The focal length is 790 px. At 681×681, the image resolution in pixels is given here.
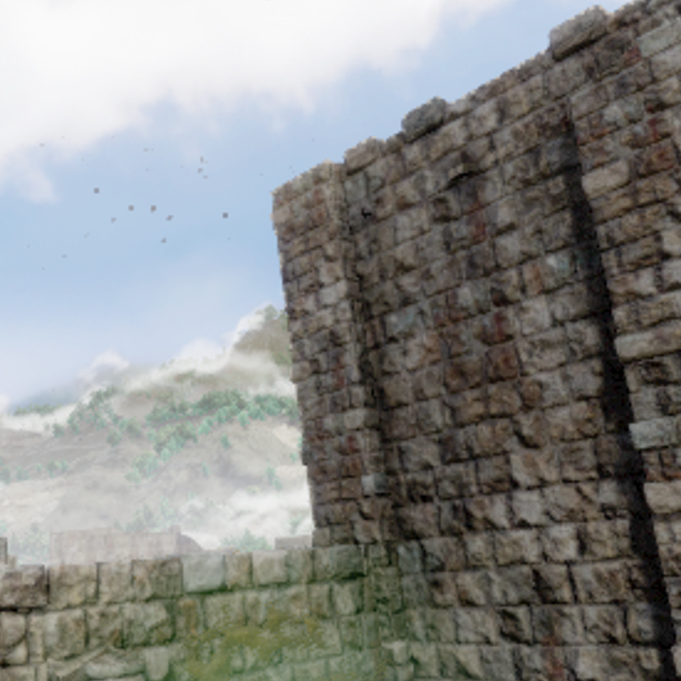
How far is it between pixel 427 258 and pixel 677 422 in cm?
415

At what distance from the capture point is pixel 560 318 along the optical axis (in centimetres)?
1047

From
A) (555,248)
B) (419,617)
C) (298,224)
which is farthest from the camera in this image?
(298,224)

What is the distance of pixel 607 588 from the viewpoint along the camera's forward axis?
31.8 ft

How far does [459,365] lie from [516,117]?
3.35 meters

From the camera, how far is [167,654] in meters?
8.12

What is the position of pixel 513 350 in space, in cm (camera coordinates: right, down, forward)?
(214, 17, 1081)

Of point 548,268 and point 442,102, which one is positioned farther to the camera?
point 442,102

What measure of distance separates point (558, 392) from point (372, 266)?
354 centimetres

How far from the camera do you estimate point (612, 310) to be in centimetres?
966

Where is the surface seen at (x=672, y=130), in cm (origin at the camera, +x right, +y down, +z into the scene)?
(349, -224, 951)

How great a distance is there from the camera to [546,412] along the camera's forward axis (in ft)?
34.2

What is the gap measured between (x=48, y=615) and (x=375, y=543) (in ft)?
17.3

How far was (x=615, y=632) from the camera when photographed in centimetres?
959

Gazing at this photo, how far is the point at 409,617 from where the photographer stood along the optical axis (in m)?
11.4

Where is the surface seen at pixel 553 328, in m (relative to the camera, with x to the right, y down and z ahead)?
(2.55, -0.11, 10.51)

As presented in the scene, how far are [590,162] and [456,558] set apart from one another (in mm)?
5300

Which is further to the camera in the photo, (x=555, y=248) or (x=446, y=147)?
(x=446, y=147)

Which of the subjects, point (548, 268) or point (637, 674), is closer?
point (637, 674)

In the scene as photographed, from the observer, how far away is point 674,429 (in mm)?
9037

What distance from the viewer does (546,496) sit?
33.9 feet

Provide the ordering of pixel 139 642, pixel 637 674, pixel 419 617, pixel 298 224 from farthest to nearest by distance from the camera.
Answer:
pixel 298 224 → pixel 419 617 → pixel 637 674 → pixel 139 642

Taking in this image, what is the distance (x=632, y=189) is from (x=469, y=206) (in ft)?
7.71
